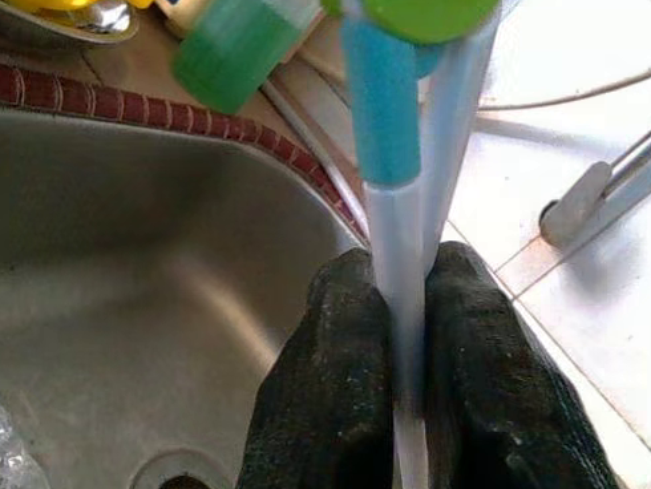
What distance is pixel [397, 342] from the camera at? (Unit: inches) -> Around 3.0 inches.
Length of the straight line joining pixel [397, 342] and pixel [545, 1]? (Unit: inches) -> approx 18.1 inches
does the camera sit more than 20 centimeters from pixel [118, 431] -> Yep.
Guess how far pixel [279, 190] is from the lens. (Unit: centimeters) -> About 44.6 centimeters from the camera.
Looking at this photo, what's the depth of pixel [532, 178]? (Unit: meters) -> Pixel [532, 178] sits about 0.454 meters away.
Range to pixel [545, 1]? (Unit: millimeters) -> Somewhere near 439 millimeters.
